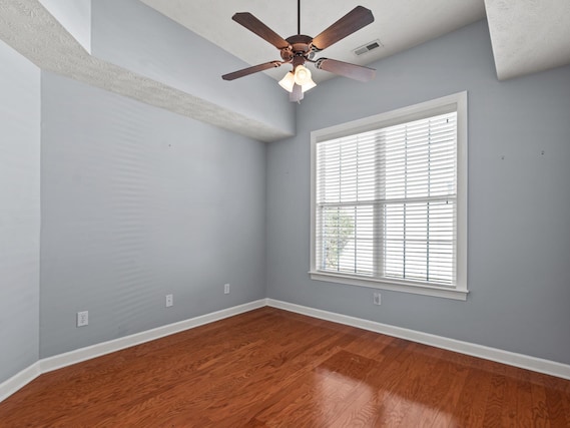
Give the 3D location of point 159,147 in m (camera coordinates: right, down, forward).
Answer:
(-1.38, -0.73, 3.32)

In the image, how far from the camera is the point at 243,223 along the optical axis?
4323 mm

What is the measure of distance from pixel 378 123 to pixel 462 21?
1171mm

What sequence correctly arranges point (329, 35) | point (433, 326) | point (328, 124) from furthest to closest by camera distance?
1. point (328, 124)
2. point (433, 326)
3. point (329, 35)

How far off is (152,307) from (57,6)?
8.81 ft

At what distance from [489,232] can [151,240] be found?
131 inches

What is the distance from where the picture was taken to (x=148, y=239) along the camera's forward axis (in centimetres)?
321

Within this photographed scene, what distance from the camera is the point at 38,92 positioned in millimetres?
2448

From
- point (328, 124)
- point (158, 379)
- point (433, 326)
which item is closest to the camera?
point (158, 379)

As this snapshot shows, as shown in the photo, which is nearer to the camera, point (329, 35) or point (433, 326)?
point (329, 35)

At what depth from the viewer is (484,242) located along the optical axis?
2.82 m

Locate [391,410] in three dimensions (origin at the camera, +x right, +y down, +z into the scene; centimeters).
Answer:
(71, 131, 204)

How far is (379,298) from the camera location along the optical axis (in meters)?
3.49

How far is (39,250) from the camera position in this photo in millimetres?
2454

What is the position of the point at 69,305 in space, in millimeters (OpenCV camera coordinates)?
(-1887, 798, 2620)

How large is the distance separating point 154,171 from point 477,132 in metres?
3.26

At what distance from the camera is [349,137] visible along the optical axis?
12.6 ft

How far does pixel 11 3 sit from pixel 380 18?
9.13 ft

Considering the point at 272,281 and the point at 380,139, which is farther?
the point at 272,281

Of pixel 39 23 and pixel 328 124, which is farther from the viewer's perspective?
pixel 328 124

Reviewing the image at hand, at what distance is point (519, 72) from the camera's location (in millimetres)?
2623

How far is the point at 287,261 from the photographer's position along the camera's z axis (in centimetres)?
443

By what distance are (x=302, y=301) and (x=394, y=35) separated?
335 cm
